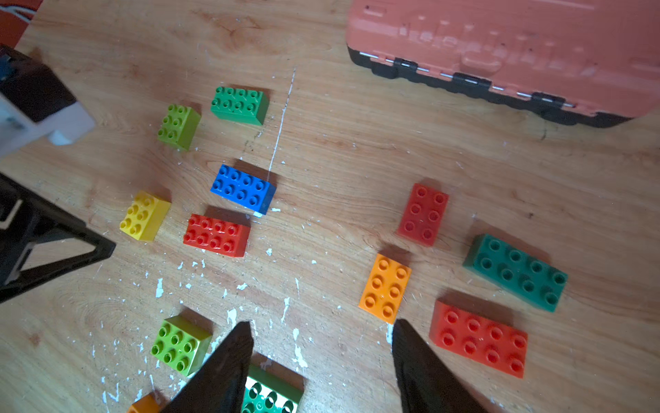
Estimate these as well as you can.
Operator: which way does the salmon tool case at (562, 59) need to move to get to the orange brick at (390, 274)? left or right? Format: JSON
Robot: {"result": "left"}
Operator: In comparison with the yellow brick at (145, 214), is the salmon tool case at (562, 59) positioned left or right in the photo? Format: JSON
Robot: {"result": "right"}
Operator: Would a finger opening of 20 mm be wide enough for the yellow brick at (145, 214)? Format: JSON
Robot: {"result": false}
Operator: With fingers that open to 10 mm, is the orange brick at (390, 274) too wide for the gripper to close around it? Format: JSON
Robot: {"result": true}
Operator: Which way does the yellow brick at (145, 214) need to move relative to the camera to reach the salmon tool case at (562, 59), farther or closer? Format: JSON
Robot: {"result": "closer"}
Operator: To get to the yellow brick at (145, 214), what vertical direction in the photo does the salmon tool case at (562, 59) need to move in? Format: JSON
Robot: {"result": "down"}
